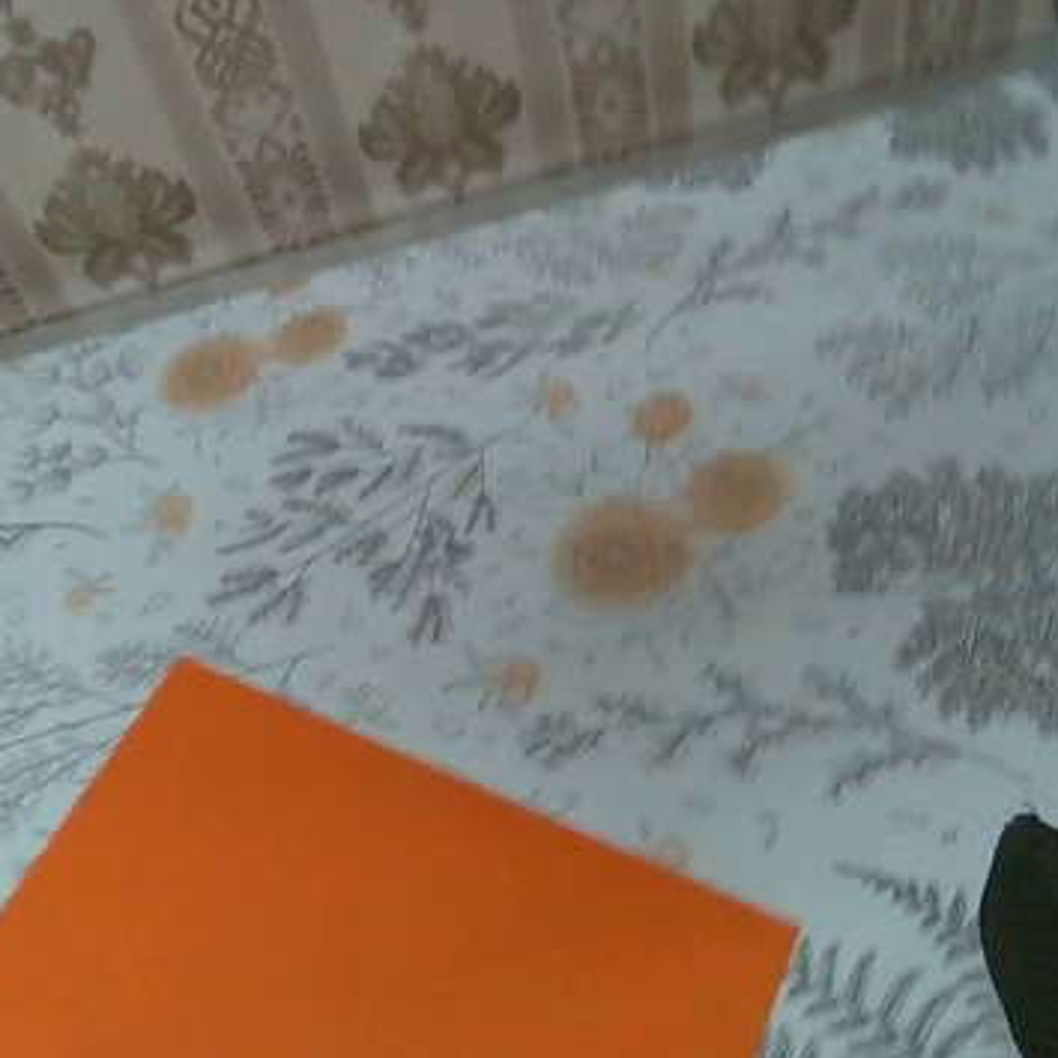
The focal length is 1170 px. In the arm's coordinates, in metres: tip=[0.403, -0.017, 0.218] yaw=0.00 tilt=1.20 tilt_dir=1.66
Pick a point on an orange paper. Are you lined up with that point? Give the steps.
Orange paper: at (291, 942)
Going straight down, the gripper lands: below the image
Gap right in the image ≈ -0.082 m
Gap up in the image ≈ 0.075 m
Image right, in the arm's axes = (cos(yaw), sin(yaw)) = (cos(0.00), sin(0.00)) = (1.000, 0.000)
Image up, in the arm's axes = (-sin(yaw), cos(yaw)) = (0.000, 1.000)
Move = gap right · image right + gap up · image up = -0.082 · (1.000, 0.000) + 0.075 · (0.000, 1.000) = (-0.082, 0.075) m
New position = tip + move = (0.403, -0.017) + (-0.082, 0.075) = (0.321, 0.058) m
Distance to move = √((-0.082)² + 0.075²) = 0.111 m
Lined up (within 0.02 m)? 0.111 ≥ 0.02, so no
